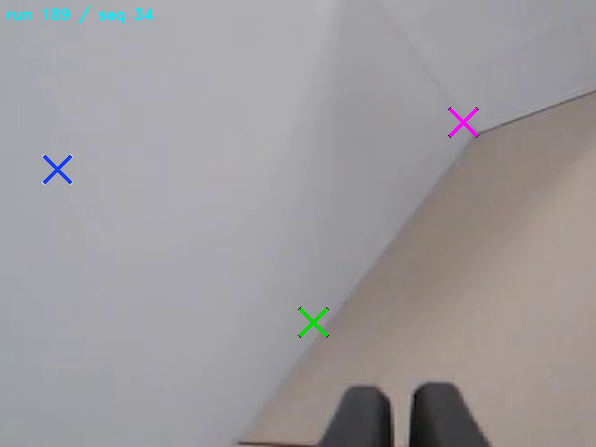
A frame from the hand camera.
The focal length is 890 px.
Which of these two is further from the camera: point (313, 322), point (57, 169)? Point (313, 322).
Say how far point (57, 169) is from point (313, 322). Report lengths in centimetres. 22.9 cm.
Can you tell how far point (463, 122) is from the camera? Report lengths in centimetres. 82.5 cm.
